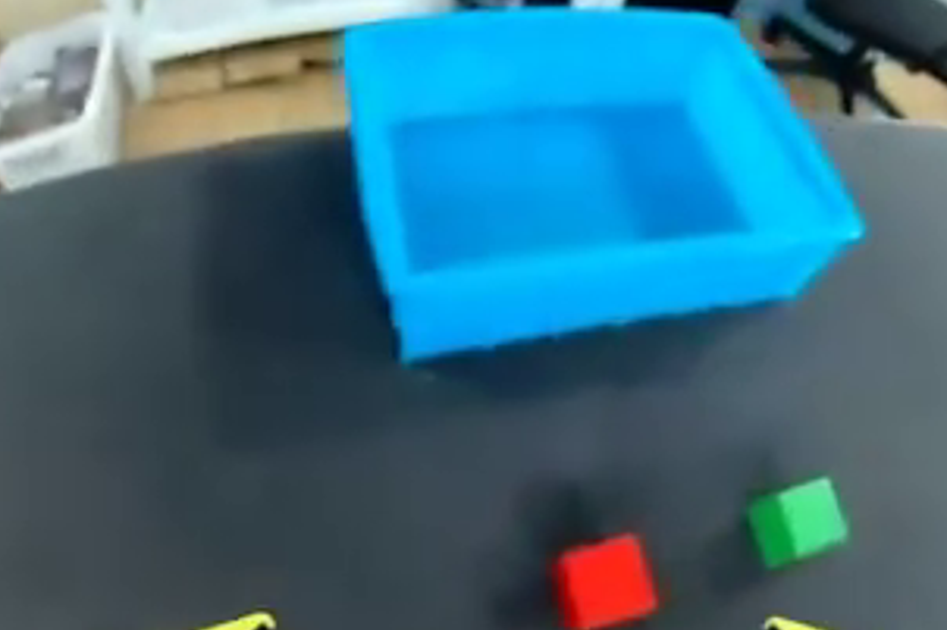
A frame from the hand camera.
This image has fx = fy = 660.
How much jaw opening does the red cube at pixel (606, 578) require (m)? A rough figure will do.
0.04 metres
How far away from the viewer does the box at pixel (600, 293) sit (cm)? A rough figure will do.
29 centimetres
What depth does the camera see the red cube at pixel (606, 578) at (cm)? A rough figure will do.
24 centimetres
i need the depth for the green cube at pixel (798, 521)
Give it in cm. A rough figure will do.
27 centimetres
